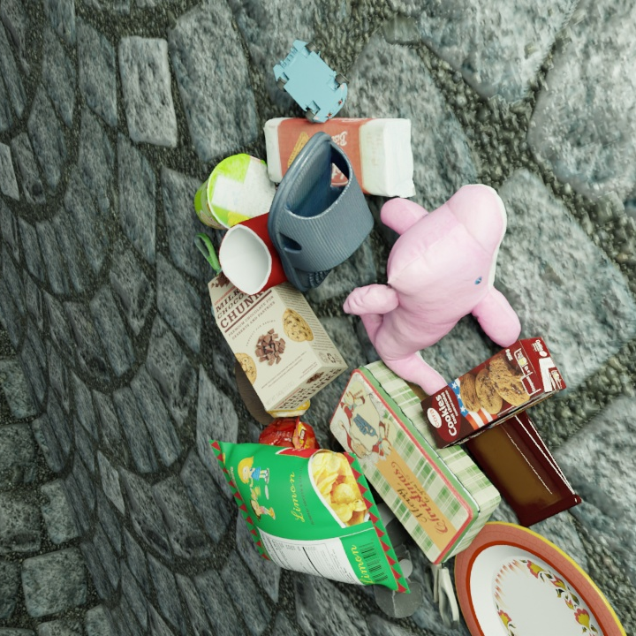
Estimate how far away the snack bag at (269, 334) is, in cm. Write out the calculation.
Edges: (221, 273), (298, 407)
Real span ≈ 19.9 cm
Apparent span = √((298 − 221)² + (407 − 273)²) = 155 px
Focal length ≈ 810 px
Distance from the camera = focal length × real span ÷ apparent span = 810 × 19.9 ÷ 155 = 104.0 cm
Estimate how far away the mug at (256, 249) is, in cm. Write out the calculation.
Edges: (239, 223), (258, 293)
Real span ≈ 8.7 cm
Apparent span = √((258 − 239)² + (293 − 223)²) = 73 px
Distance from the camera = focal length × real span ÷ apparent span = 810 × 8.7 ÷ 73 = 96.5 cm
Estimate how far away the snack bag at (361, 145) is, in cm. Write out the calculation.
Edges: (266, 155), (413, 158)
Real span ≈ 16.0 cm
Apparent span = √((413 − 266)² + (158 − 155)²) = 147 px
Distance from the camera = focal length × real span ÷ apparent span = 810 × 16.0 ÷ 147 = 88.2 cm
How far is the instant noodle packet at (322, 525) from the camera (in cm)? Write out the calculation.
Edges: (212, 442), (408, 590)
Real span ≈ 30.6 cm
Apparent span = √((408 − 212)² + (590 − 442)²) = 246 px
Distance from the camera = focal length × real span ÷ apparent span = 810 × 30.6 ÷ 246 = 100.8 cm
